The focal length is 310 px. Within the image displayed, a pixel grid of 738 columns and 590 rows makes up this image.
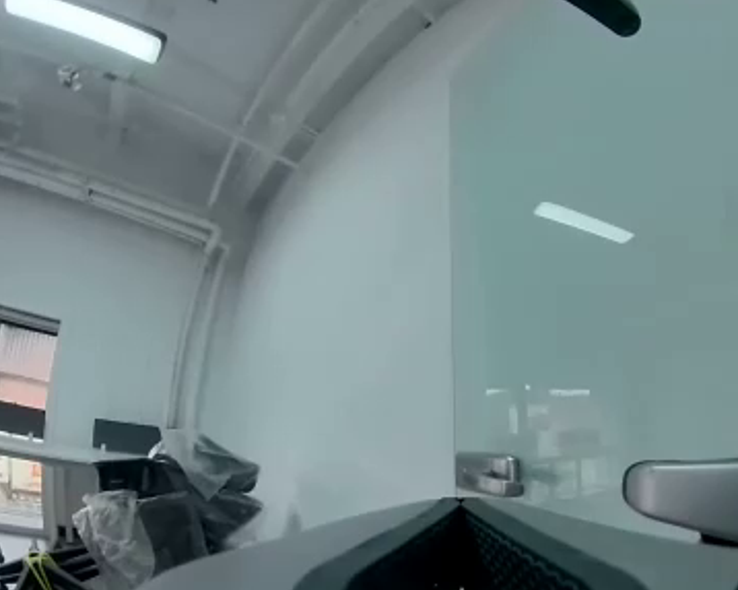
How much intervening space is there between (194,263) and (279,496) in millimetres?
2779

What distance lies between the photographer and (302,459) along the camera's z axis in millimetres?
1248

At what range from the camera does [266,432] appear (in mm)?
1642

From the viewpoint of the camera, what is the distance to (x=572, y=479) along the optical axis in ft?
1.11

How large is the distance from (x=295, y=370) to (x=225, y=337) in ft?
6.95

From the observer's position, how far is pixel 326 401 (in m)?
1.18

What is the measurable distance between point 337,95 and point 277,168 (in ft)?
3.58

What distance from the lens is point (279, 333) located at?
1.86 meters

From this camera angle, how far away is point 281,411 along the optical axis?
5.073 ft

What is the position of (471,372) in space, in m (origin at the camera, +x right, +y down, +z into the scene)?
(0.210, 0.161, 0.616)

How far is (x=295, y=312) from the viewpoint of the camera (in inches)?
68.02

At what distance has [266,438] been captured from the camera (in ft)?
5.35

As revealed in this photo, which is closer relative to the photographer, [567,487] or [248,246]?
[567,487]

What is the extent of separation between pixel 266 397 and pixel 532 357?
1.62m

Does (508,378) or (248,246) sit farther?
(248,246)

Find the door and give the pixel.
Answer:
[683, 234]

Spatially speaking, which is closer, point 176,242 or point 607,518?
point 607,518

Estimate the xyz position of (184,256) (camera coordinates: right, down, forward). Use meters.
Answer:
(-1.966, -0.439, 3.332)
